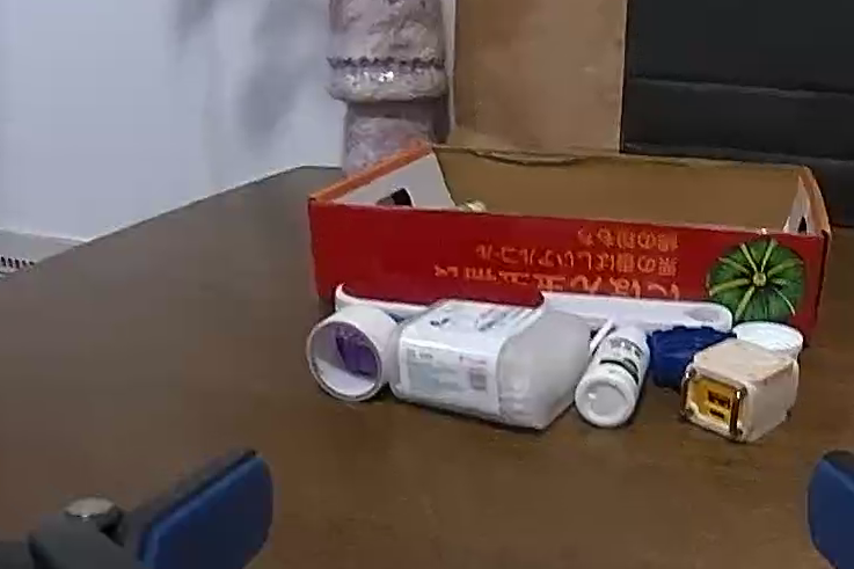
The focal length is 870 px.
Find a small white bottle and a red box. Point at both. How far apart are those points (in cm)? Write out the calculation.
Small white bottle: pixel (608, 389), depth ≈ 40.4 cm
Red box: pixel (435, 221), depth ≈ 53.1 cm
Offset in the image plane ≈ 12.9 cm
Depth offset = 53.1 − 40.4 = 12.7 cm
Distance = √(offset in the image plane² + depth offset²) = √(12.9² + 12.7²) = 18.1 cm
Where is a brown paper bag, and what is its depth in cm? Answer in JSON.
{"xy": [538, 65], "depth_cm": 89.6}
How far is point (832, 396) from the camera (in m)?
0.44
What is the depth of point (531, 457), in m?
0.38
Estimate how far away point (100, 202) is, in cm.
124.4
